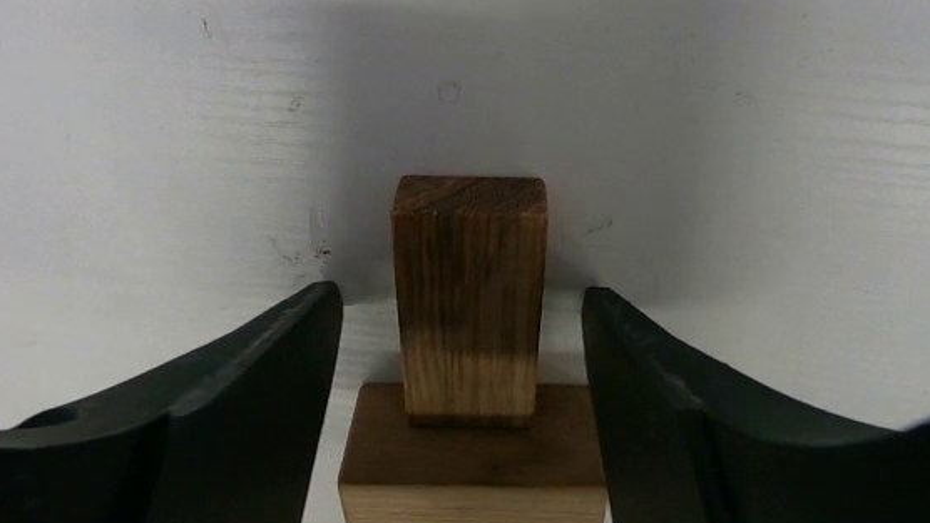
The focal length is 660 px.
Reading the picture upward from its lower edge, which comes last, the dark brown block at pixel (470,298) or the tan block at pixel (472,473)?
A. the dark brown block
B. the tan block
A. the dark brown block
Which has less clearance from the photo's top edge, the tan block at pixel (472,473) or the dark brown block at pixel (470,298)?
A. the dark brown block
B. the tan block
A. the dark brown block
